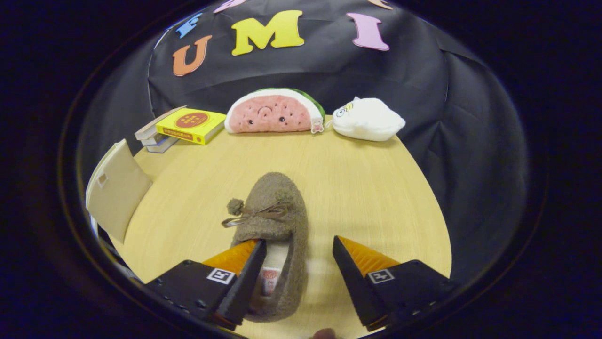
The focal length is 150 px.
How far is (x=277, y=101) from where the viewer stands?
36.5 cm

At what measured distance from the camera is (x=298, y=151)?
1.190 feet

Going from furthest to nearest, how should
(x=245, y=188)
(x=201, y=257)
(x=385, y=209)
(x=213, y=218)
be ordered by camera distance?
(x=245, y=188) → (x=385, y=209) → (x=213, y=218) → (x=201, y=257)

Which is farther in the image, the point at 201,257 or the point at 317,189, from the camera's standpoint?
the point at 317,189

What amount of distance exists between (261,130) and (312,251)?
38.8 cm

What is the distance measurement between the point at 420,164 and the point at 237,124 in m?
0.938

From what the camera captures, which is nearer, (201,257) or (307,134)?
(201,257)

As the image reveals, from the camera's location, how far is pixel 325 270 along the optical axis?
14.7 cm

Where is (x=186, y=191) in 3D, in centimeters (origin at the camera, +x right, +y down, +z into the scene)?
(-25.1, 5.0, 24.3)

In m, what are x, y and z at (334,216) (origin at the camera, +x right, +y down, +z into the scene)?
(0.044, 0.079, 0.217)

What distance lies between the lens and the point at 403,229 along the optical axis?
189 millimetres

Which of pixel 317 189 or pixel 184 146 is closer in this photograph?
pixel 317 189

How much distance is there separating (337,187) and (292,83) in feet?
1.913

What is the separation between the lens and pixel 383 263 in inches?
3.18

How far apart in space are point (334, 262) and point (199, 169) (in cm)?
35.7

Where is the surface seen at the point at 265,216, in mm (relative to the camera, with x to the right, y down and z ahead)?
(-41, 53, 146)

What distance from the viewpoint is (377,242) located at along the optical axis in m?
0.176

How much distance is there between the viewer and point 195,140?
1.276 ft

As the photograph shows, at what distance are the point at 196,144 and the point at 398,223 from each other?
59.6 cm

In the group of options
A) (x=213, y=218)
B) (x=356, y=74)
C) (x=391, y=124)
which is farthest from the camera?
(x=356, y=74)

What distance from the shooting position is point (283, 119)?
0.396 meters

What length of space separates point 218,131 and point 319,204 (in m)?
0.469

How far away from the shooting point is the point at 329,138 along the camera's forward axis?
16.76 inches
